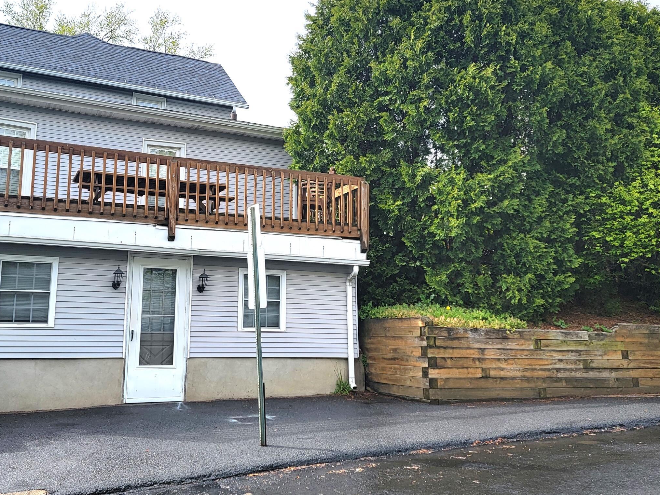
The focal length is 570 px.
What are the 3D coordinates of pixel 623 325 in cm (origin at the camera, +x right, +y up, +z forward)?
(557, -147, 1168)

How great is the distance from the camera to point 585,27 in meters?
12.9

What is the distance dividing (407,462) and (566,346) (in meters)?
5.89

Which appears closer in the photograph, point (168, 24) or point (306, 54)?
point (306, 54)

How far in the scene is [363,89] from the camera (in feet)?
41.4

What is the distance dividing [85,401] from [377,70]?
868 centimetres

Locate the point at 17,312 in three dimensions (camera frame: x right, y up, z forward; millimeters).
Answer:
(-4979, -1047, 8698)

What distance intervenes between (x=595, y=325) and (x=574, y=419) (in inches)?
162

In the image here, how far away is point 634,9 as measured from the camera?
14565mm

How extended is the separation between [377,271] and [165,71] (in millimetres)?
8784

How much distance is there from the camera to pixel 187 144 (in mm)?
12418

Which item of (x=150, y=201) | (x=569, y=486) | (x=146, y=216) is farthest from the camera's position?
(x=150, y=201)

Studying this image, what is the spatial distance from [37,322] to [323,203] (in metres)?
5.55

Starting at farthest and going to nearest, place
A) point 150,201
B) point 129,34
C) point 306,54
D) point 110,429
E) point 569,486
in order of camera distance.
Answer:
point 129,34 > point 306,54 > point 150,201 > point 110,429 > point 569,486

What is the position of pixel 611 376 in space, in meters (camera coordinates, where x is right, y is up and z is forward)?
(5.17, -2.35, 11.33)

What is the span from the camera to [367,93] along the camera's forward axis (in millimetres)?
12504

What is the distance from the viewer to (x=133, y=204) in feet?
31.4

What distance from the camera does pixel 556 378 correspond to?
10.8m

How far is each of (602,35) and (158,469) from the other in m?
12.8

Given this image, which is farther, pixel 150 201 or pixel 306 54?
pixel 306 54

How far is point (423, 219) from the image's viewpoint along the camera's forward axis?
11890mm

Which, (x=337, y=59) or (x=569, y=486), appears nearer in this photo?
(x=569, y=486)

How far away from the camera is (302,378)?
10750mm
